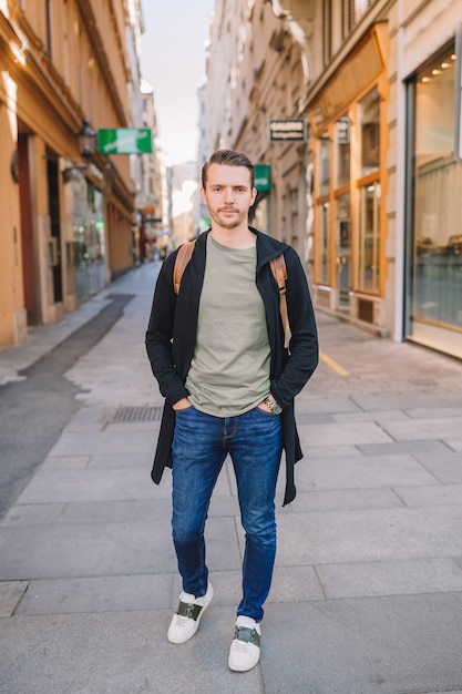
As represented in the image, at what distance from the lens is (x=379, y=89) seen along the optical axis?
1152 cm

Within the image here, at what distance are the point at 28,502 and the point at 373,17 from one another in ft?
32.9

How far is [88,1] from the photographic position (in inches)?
781

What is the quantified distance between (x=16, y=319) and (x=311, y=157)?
900 centimetres

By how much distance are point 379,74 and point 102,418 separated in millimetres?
8054

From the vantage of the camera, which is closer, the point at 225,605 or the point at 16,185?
the point at 225,605

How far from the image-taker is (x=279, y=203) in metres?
22.9

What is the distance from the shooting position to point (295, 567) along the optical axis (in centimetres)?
349

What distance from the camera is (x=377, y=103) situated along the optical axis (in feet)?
39.7

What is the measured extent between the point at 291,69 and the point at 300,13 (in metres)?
3.05

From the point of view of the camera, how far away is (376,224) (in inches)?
483

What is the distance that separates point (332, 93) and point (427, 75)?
183 inches

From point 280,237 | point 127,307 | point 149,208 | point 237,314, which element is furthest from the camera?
point 149,208

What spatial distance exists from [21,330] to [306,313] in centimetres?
1003

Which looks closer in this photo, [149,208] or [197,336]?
[197,336]

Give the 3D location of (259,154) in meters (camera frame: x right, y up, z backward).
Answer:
(1.12, 7.51, -27.33)

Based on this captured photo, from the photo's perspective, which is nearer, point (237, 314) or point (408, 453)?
point (237, 314)

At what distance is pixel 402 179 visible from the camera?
35.8 ft

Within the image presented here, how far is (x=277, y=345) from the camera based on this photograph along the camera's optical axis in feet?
8.65

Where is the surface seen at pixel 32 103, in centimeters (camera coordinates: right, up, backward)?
(-375, 460, -1325)

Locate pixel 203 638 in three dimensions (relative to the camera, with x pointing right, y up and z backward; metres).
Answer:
(-0.11, -1.20, -2.88)

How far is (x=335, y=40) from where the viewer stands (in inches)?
587

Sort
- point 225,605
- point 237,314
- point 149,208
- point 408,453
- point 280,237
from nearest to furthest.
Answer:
point 237,314, point 225,605, point 408,453, point 280,237, point 149,208
